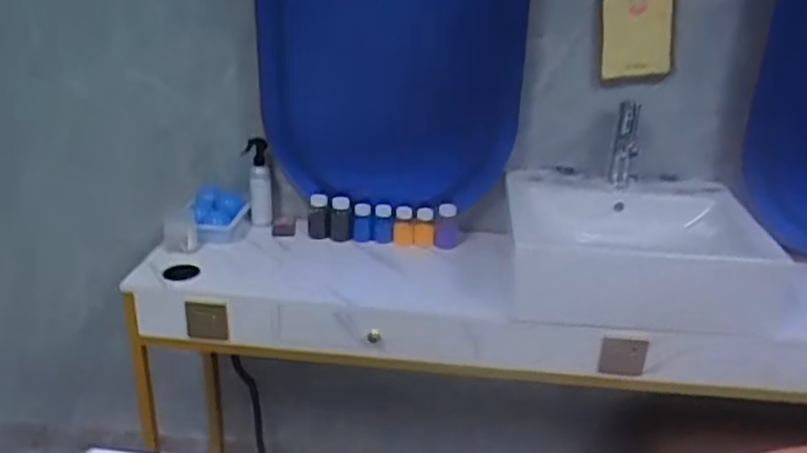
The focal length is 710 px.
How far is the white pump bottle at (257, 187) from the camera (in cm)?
171.0
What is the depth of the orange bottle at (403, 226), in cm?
166.2
